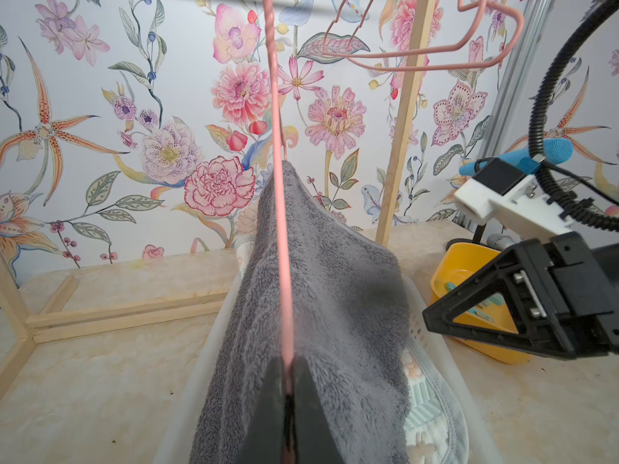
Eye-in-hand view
the spot at pixel (442,150) compared to the spot at pixel (31,130), nearer - The spot at pixel (31,130).
closer: the spot at pixel (594,340) or the spot at pixel (120,38) - The spot at pixel (594,340).
the spot at pixel (545,176) observed depth - 8.2 inches.
depth reading for the spot at pixel (140,28) - 16.2 inches.
3D distance between the spot at pixel (120,38) and the spot at pixel (140,28) - 1.4 inches.
the spot at pixel (143,31) depth from viewpoint - 16.4 inches.
